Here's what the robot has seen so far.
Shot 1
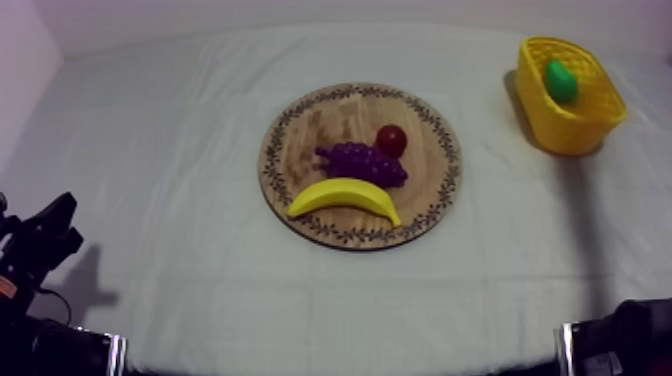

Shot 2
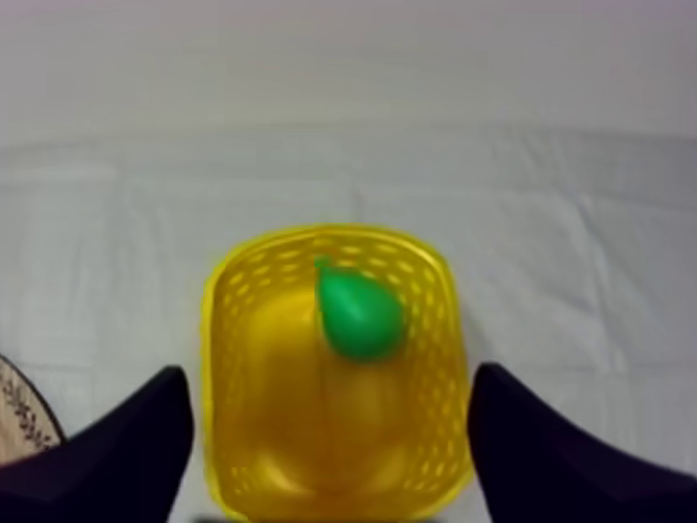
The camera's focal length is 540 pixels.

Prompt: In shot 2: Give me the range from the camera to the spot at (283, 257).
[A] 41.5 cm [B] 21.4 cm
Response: [A]

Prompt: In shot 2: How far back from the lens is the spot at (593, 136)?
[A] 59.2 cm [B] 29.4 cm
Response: [A]

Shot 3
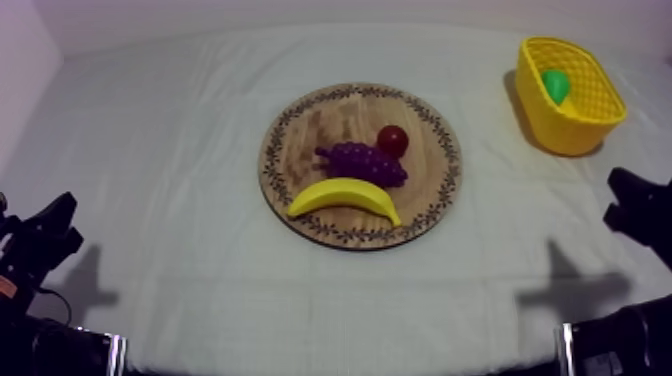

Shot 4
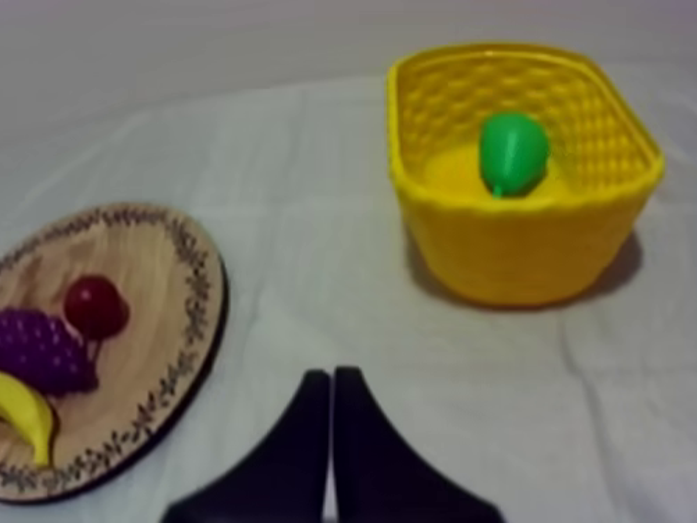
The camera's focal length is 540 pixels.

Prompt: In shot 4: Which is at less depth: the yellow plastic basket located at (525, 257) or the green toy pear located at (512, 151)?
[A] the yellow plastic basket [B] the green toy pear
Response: [A]

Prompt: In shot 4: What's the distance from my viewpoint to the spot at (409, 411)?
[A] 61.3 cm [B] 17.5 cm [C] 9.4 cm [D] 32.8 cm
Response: [D]

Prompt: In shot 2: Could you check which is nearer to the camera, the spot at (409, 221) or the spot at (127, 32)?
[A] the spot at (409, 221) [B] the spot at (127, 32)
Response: [B]

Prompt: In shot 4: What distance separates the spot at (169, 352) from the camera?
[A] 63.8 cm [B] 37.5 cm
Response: [B]

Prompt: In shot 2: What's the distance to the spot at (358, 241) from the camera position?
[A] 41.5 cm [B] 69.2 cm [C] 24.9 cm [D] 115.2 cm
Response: [A]

